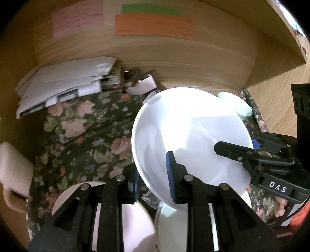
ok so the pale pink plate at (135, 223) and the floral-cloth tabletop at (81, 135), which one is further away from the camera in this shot The floral-cloth tabletop.
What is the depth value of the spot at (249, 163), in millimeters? Approximately 84mm.
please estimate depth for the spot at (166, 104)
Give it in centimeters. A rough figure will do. Approximately 14cm.
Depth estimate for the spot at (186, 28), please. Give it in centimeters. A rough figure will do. Approximately 24cm.
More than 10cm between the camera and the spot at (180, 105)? Yes.
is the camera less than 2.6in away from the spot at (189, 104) No.
